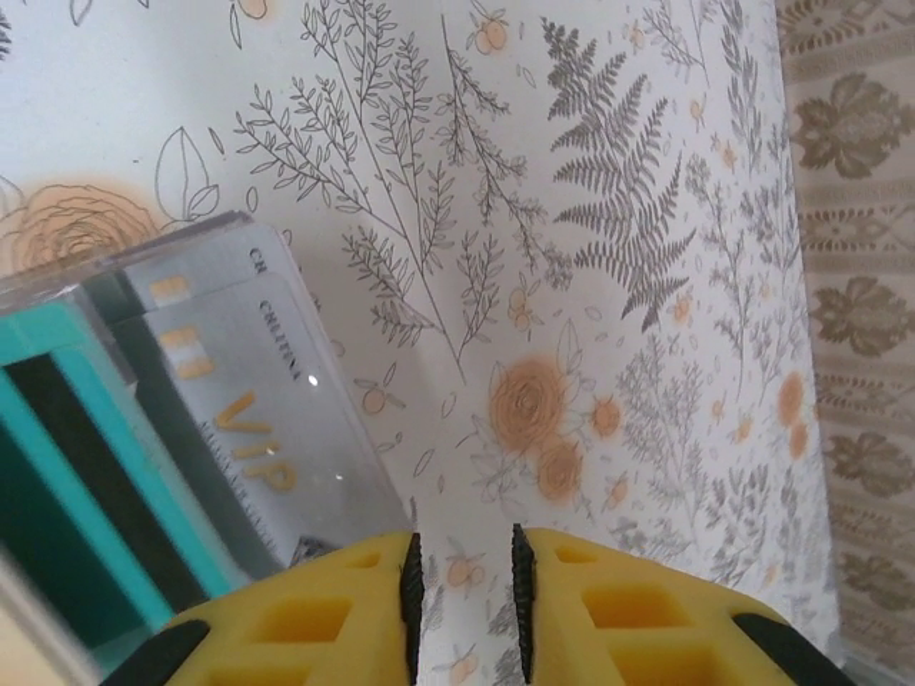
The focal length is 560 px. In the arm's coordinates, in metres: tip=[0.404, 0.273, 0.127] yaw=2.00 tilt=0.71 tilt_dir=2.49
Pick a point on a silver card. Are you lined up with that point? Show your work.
Silver card: pixel (245, 415)
Where the gripper would land if lowered vertically: (347, 479)
Offset right in the picture ≈ -0.020 m
Offset up in the picture ≈ 0.017 m
Picture right, in the arm's axes = (cos(yaw), sin(yaw)) = (cos(2.00), sin(2.00)) = (-0.416, 0.909)
Picture up, in the arm's axes = (-sin(yaw), cos(yaw)) = (-0.909, -0.416)
Move = offset right × picture right + offset up × picture up = -0.020 × (-0.416, 0.909) + 0.017 × (-0.909, -0.416) = (-0.007, -0.025) m
Goal = tip + move = (0.404, 0.273) + (-0.007, -0.025) = (0.397, 0.248) m
Distance to move = √((-0.007)² + (-0.025)²) = 0.026 m
Lined up (within 0.02 m)? 0.026 ≥ 0.02, so no
